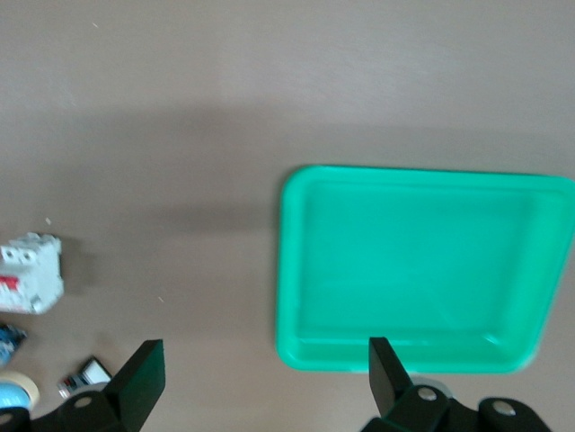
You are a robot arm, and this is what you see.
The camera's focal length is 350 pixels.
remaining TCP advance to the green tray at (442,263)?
About 26.2 cm along the axis.
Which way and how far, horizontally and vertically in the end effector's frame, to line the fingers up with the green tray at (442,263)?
It's 20.3 cm right and 2.8 cm down in the gripper's frame.
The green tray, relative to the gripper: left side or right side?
Right, no doubt.
